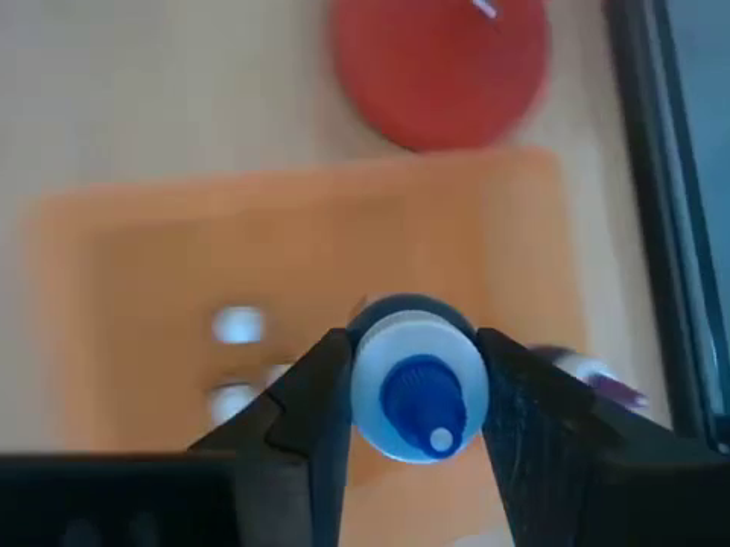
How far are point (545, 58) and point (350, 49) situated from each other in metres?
0.126

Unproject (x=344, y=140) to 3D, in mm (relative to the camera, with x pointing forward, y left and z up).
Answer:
(295, 12, 79)

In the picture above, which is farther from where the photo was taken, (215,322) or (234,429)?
(215,322)

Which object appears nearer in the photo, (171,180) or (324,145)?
(171,180)

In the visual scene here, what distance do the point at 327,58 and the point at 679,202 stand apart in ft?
0.905

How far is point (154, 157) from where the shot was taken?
256 mm

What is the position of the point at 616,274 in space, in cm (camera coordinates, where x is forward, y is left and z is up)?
(37.4, -18.9, -0.1)

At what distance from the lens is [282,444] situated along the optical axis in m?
0.061

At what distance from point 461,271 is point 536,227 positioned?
2.70 inches

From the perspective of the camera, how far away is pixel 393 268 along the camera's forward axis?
305 mm

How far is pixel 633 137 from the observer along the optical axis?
37.4cm

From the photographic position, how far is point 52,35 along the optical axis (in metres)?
0.240

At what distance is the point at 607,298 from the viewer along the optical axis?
14.58 inches

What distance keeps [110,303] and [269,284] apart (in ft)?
0.267

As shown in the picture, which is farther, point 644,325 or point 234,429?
point 644,325

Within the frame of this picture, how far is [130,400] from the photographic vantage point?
9.79 inches

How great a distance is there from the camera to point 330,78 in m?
0.292
